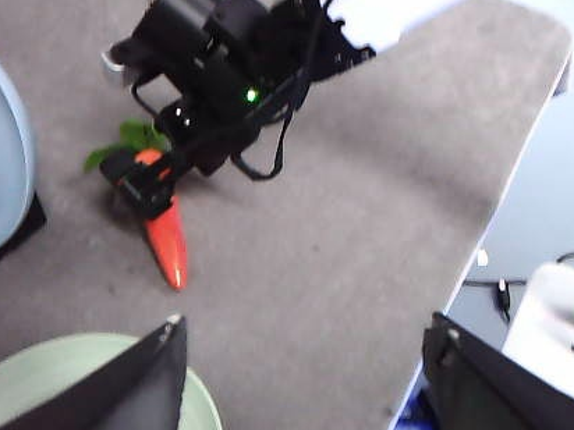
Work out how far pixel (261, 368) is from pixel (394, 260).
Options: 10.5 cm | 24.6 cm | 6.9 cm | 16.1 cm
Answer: 16.1 cm
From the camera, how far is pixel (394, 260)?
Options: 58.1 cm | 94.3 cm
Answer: 58.1 cm
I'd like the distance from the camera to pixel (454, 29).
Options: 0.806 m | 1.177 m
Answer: 0.806 m
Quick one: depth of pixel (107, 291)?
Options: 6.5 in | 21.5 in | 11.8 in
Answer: 21.5 in
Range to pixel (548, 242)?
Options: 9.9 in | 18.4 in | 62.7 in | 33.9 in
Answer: 62.7 in
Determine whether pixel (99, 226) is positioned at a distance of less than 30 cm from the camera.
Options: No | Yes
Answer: No
